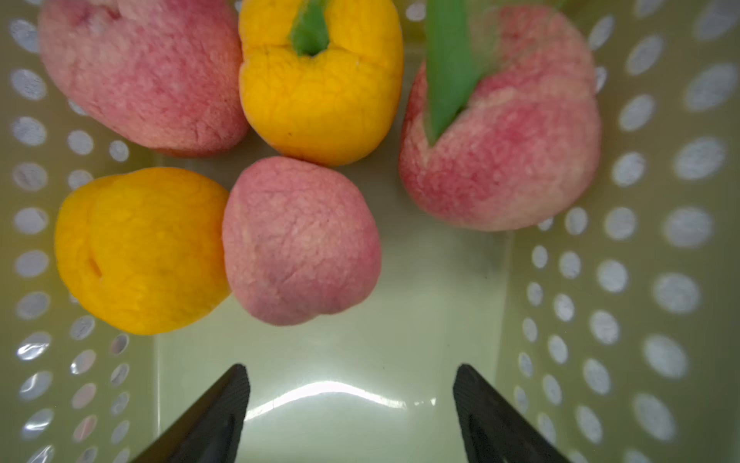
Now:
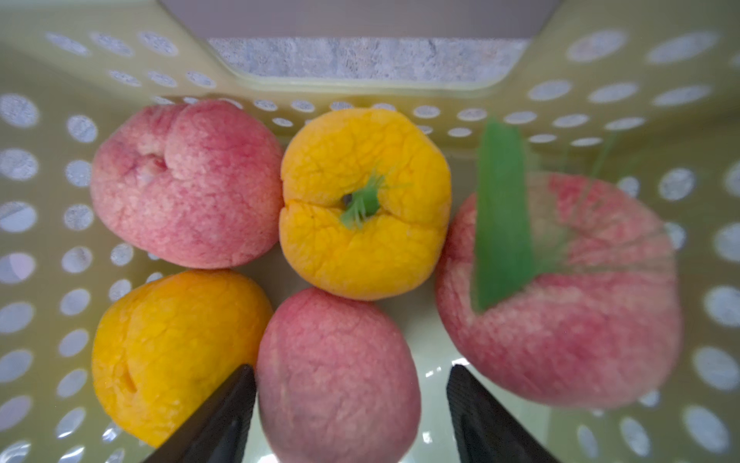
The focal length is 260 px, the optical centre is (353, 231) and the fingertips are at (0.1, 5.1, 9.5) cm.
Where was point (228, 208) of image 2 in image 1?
[188, 53]
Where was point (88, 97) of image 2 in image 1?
out of view
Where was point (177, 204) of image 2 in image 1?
[134, 43]
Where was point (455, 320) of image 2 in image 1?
[414, 167]
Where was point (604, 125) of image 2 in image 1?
out of view
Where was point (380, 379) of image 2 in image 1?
[334, 204]
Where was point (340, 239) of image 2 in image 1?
[294, 73]
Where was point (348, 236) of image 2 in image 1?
[301, 70]
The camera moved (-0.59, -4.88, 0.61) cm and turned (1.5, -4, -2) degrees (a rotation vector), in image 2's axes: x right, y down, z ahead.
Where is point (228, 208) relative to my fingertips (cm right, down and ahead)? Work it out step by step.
In image 1: (188, 53)
Lens distortion: small
Without the rotation = (188, 53) rotated by (-1.5, 4, 2) degrees = (221, 64)
Parallax in y = 64 − 208 = -144 px
Pixels from centre = 64 − 231 = -167 px
Depth = (focal length × move down − pixels from centre × move ahead) ÷ parallax = (260 × (-4.88) − (-167) × 0.61) ÷ (-144) = (-1268.8 − (-101.87)) ÷ (-144) = -1166.93 ÷ (-144) = 8.1 cm
Right of the camera = (x − centre x) × depth ÷ focal length = (228 − 353) × 8.1 ÷ 260 = -3.9 cm
Down from the camera = (y − centre y) × depth ÷ focal length = (208 − 231) × 8.1 ÷ 260 = -0.7 cm
From the fingertips = (right, down, depth) − fingertips = (-3.9, -0.7, 8.1) − (0.1, 5.1, 9.5) = (-4.0, -5.8, -1.4) cm
Between the fingers? no
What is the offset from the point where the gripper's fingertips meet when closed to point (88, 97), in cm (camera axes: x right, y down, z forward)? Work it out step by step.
In image 1: out of view, so can't triangulate
Depth ≈ 8.8 cm
Right of the camera ≈ -9.0 cm
Down from the camera ≈ -4.2 cm
From the fingertips = (right, down, depth) − fingertips = (-9.0, -4.2, 8.8) − (0.1, 5.1, 9.5) = (-9.1, -9.3, -0.7) cm
Between the fingers? no
